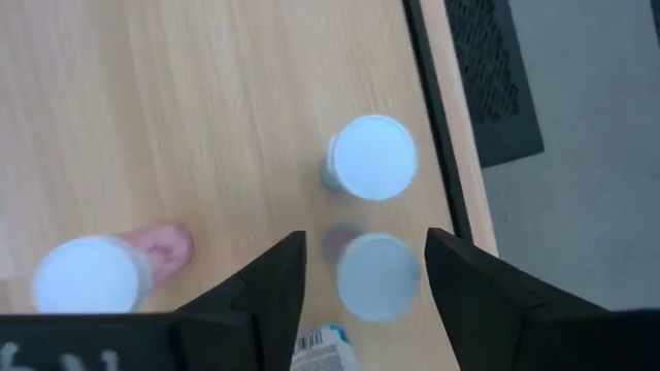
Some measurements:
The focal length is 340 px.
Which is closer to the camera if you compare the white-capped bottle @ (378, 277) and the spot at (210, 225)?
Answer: the white-capped bottle @ (378, 277)
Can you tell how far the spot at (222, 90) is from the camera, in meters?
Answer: 0.154 m
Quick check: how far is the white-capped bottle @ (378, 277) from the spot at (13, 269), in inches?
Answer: 6.2 in
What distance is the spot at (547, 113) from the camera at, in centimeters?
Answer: 111.9 cm
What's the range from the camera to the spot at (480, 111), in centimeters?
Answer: 50.1 cm
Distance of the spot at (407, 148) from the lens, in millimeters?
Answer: 101 mm
